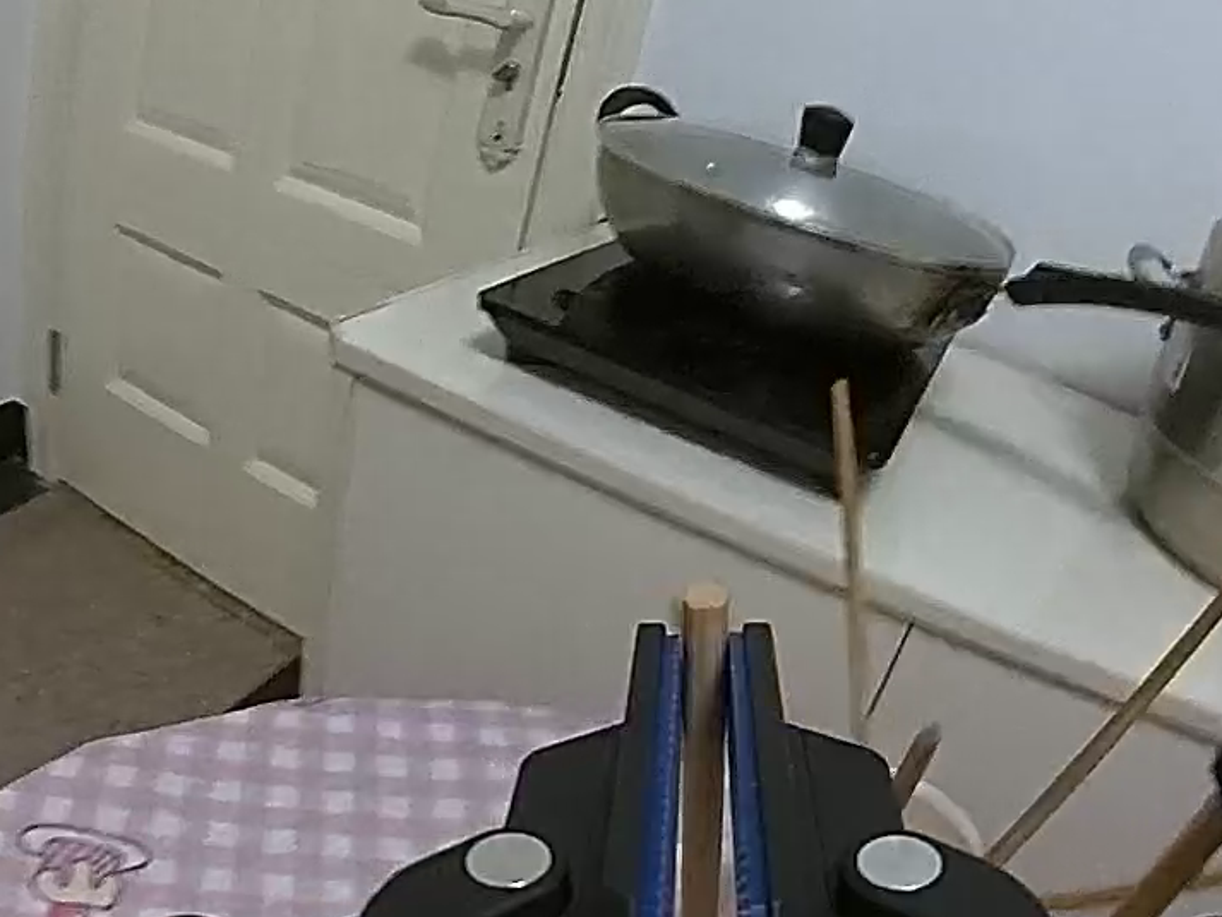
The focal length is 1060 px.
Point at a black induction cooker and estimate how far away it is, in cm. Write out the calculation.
Location: (698, 347)
Endpoints: (485, 288), (905, 433)
Size in the image = √((905 − 485)² + (433 − 288)²) = 444 px
Actual size ≈ 28.6 cm
Depth = focal length × actual size ÷ size in the image = 1060 × 28.6 ÷ 444 = 68.3 cm
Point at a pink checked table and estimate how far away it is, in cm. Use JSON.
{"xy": [215, 845], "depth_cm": 36.1}
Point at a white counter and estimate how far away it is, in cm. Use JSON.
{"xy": [698, 503], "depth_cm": 59.9}
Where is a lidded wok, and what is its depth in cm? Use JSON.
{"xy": [799, 228], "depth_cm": 63.6}
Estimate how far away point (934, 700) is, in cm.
58.1
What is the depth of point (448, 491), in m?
0.66
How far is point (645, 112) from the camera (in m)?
0.90
